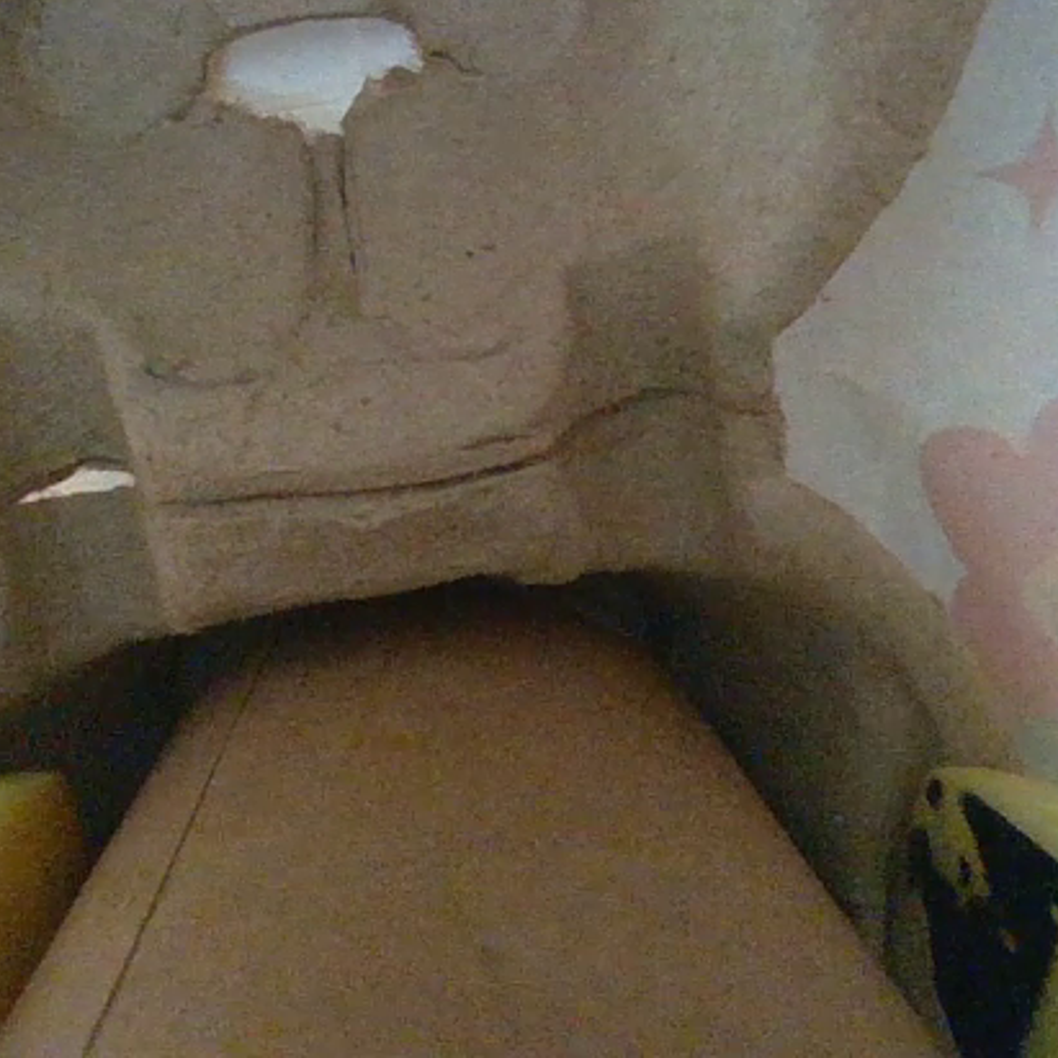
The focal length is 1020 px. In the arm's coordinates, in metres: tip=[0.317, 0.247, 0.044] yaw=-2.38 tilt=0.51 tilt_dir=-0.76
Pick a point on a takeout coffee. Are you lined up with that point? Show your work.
Takeout coffee: at (444, 776)
Going straight down, the gripper lands at: (498, 825)
Error right in the picture ~ -0.003 m
Error up in the picture ~ 0.010 m
Picture right, in the arm's axes = (cos(yaw), sin(yaw)) = (cos(-2.38), sin(-2.38)) = (-0.724, -0.690)
Picture up, in the arm's axes = (-sin(yaw), cos(yaw)) = (0.690, -0.724)
Move = error right * picture right + error up * picture up = -0.003 * (-0.724, -0.690) + 0.010 * (0.690, -0.724) = (0.009, -0.005) m
Goal = tip + move = (0.317, 0.247) + (0.009, -0.005) = (0.326, 0.242) m
Distance to move = sqrt(0.009**2 + (-0.005)**2) = 0.010 m
Lined up (within 0.02 m)? 0.010 < 0.02, so yes
